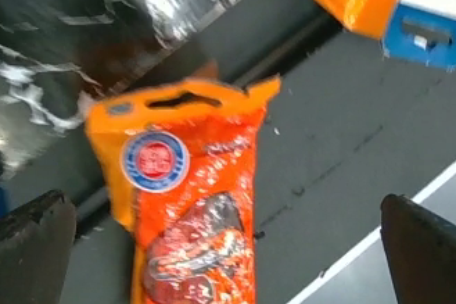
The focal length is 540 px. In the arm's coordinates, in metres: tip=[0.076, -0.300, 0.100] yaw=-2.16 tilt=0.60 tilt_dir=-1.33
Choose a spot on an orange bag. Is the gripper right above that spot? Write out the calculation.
Orange bag: pixel (175, 152)
Where the gripper would land: (157, 117)
Gap right in the image ≈ 0.006 m
Gap up in the image ≈ -0.015 m
Image right, in the arm's axes = (cos(yaw), sin(yaw)) = (cos(-2.16), sin(-2.16)) = (-0.556, -0.831)
Image up, in the arm's axes = (-sin(yaw), cos(yaw)) = (0.831, -0.556)
Move = gap right * image right + gap up * image up = 0.006 * (-0.556, -0.831) + (-0.015) * (0.831, -0.556) = (-0.016, 0.003) m
Goal = tip + move = (0.076, -0.300) + (-0.016, 0.003) = (0.060, -0.297) m
Length of the move = sqrt((-0.016)^2 + 0.003^2) = 0.016 m
Lined up (within 0.02 m)? 0.016 < 0.02, so yes
